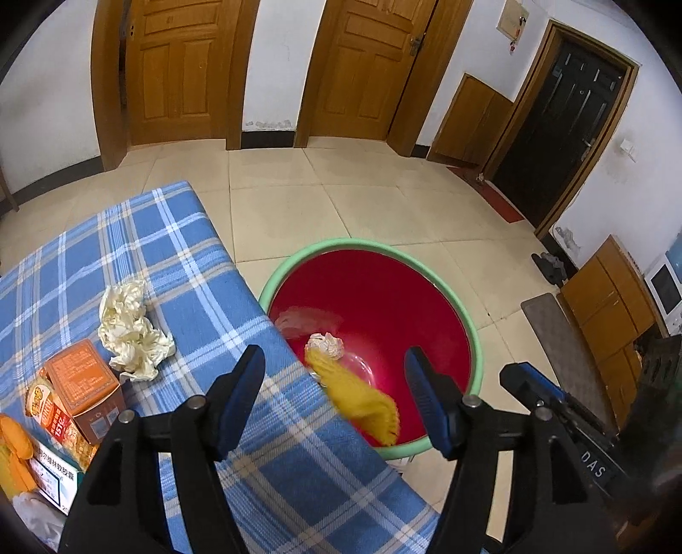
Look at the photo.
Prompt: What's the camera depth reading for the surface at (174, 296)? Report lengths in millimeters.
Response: 195

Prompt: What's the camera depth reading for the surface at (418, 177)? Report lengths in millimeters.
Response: 1732

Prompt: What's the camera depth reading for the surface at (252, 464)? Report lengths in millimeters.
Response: 135

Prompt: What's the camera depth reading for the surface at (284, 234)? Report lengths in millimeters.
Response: 1060

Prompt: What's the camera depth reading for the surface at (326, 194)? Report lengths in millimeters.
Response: 1309

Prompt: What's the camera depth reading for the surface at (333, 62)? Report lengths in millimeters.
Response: 1317

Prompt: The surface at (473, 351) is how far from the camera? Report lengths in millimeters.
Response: 257

